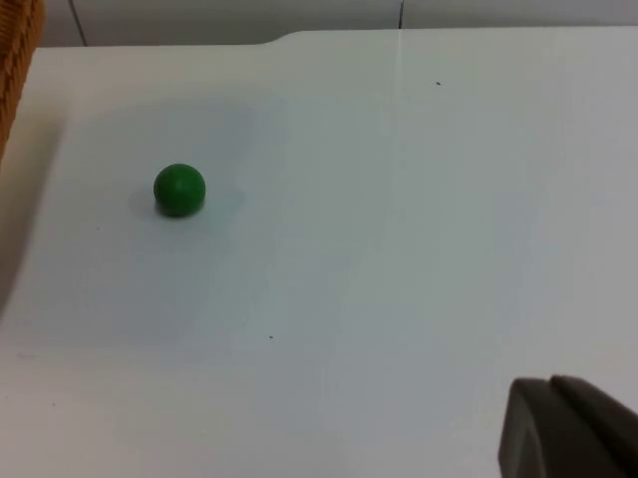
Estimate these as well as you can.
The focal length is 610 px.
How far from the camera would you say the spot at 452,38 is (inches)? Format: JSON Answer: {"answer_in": 29.2}
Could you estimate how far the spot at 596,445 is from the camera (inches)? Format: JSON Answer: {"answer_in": 3.7}
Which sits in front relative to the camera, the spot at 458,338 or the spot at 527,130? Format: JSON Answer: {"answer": "spot at 458,338"}
